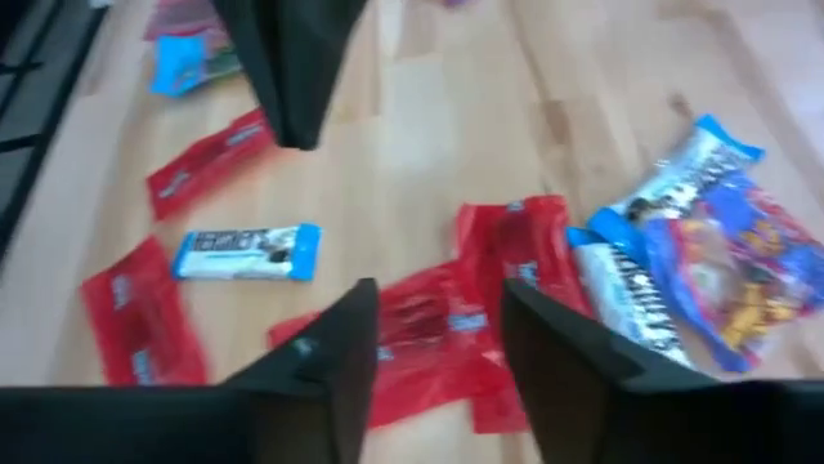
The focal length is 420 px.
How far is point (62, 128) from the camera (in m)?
0.342
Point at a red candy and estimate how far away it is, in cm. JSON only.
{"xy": [144, 334], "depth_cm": 23.2}
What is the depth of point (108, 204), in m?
0.291
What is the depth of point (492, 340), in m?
0.193
